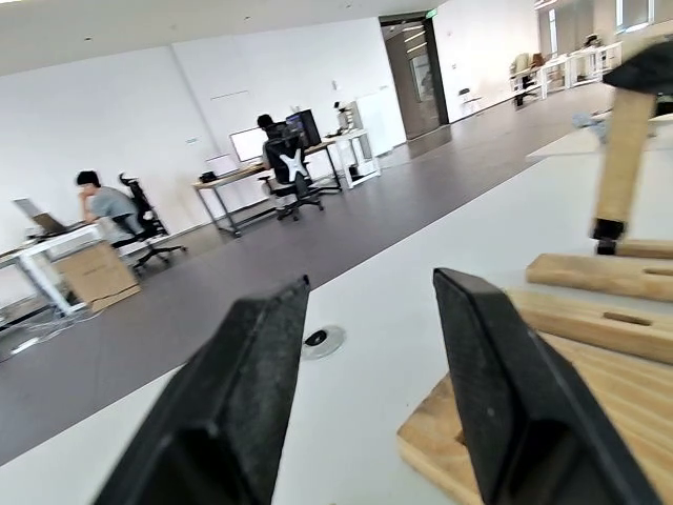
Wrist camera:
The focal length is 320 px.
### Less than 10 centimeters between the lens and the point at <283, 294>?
yes

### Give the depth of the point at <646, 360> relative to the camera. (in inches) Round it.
Roughly 9 inches.

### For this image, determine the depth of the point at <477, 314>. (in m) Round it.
The camera is 0.07 meters from the point at <477, 314>.

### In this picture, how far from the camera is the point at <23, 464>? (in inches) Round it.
Its depth is about 13 inches.

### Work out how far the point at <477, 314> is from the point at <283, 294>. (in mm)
Close to 46 millimeters.

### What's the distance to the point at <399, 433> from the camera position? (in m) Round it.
Its depth is about 0.21 meters.

